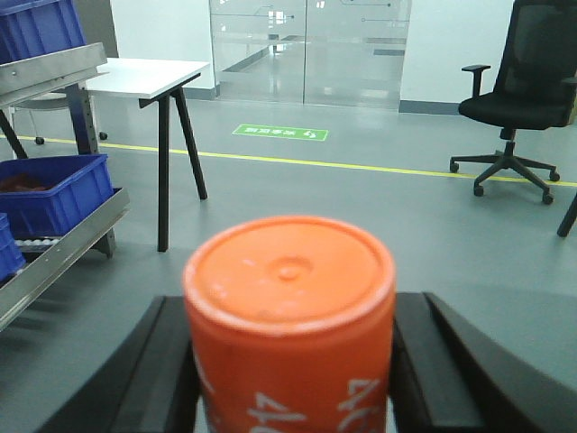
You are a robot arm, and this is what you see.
What's the range from the camera to the spot at (40, 30)? (in meters) Digits only. 1.22
What's the range from the camera to the spot at (314, 138)? (in meters) Digits only. 3.53
What's the range from the camera to the spot at (400, 198)? (in meters) Digits only. 2.54
What's the range from the camera to the spot at (118, 196)? (in meters) Digits only. 1.73
What's the range from the camera to the spot at (507, 291)? (in meters) Digits only. 1.79
What's the range from the camera to the spot at (517, 233)? (in meters) Digits only. 2.19
